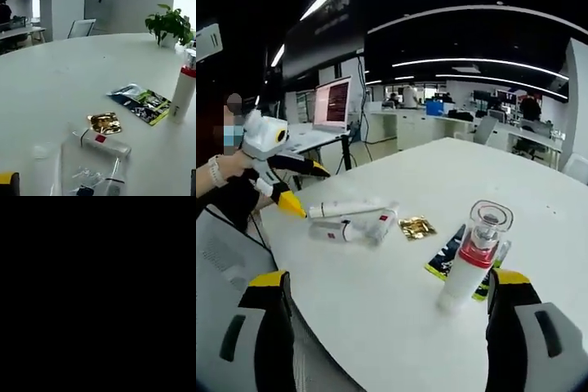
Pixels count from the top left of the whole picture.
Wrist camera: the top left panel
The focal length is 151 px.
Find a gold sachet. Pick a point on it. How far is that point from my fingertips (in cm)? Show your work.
Where the fingertips would meet: pixel (102, 161), depth: about 12.4 cm
Gold sachet: pixel (104, 122), depth: about 31.7 cm
Ahead = object depth - fingertip depth = 31.7 - 12.4 = 19.3 cm
Right of the fingertips: about 0.1 cm
Down from the fingertips: about -0.9 cm
Total distance = sqrt(ahead^2 + right^2 + down^2) = sqrt(19.3^2 + 0.1^2 + (-0.9)^2) = 19.3 cm
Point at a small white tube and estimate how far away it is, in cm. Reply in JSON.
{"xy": [104, 143], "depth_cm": 23.5}
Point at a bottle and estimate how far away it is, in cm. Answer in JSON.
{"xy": [185, 86], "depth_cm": 27.4}
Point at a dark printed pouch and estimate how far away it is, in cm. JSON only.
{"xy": [142, 101], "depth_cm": 38.2}
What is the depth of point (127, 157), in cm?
24.6
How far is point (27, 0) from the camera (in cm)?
437.0
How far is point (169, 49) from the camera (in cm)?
96.5
